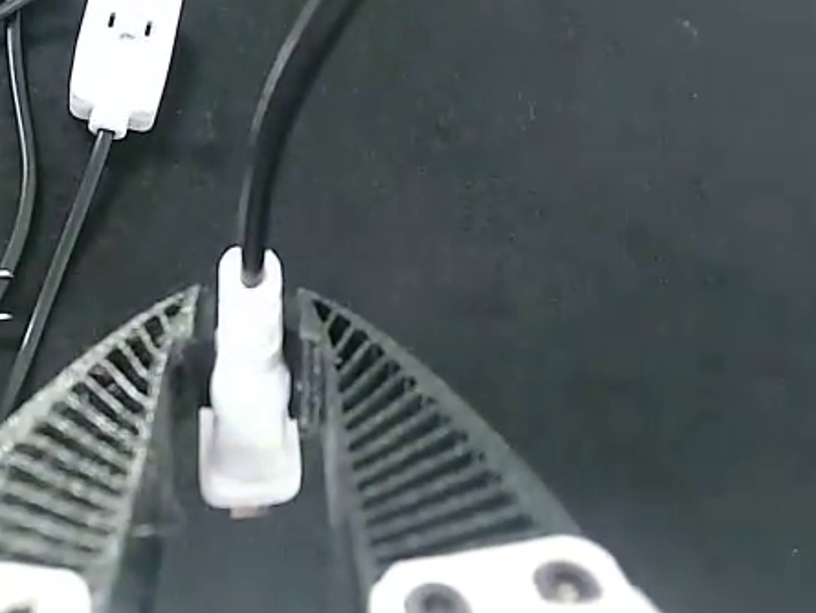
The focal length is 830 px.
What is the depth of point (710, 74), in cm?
33.8
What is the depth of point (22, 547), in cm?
8.2
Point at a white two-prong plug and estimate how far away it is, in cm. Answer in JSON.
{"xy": [248, 441], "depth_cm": 12.7}
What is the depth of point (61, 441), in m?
0.096
